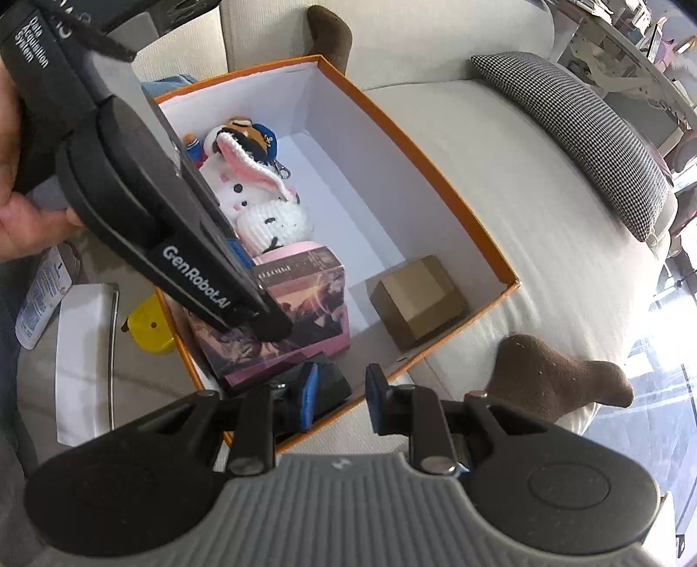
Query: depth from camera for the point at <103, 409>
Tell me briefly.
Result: Estimated at 8.0in.
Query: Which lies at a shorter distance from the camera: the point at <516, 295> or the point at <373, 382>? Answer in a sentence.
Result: The nearer one is the point at <373, 382>.
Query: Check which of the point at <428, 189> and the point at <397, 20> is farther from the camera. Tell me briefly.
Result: Looks like the point at <397, 20>.
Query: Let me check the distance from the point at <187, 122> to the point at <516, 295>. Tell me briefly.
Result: Best guess: 14.2in.
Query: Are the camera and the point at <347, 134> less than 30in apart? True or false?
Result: True
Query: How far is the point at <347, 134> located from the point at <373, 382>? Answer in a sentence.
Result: I'd say 9.4in.
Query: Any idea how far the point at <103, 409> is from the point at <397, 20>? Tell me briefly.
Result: Approximately 24.0in.
